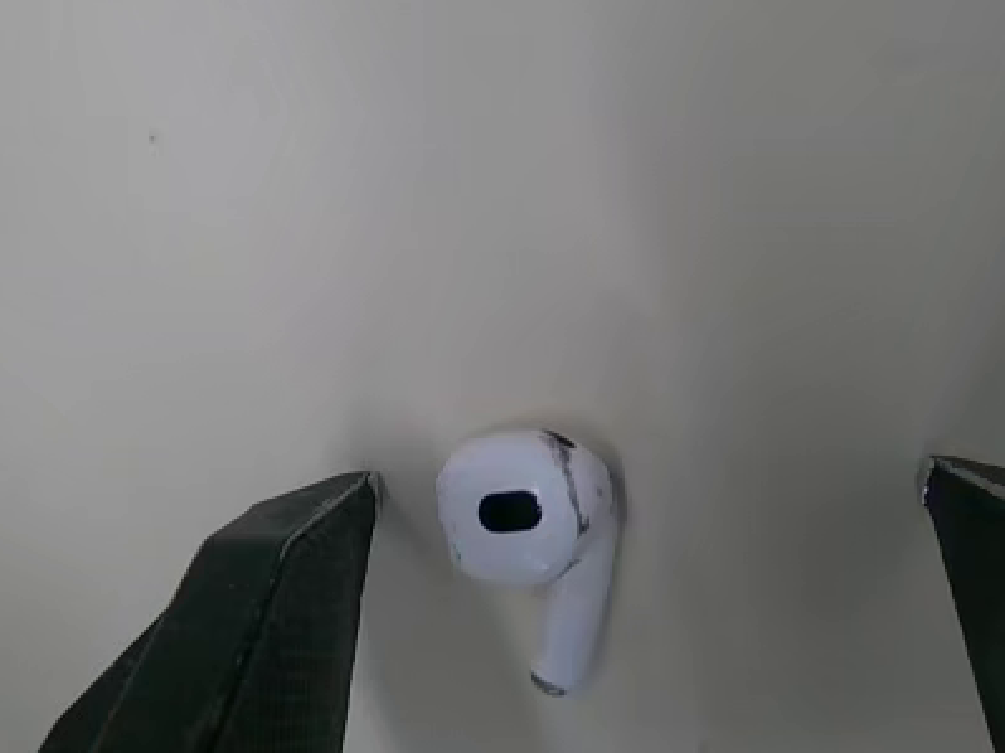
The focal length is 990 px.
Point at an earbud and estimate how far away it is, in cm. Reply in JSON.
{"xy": [530, 517], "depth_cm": 10.1}
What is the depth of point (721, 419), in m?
0.10
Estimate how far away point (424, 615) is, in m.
0.11
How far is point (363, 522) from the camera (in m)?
0.10
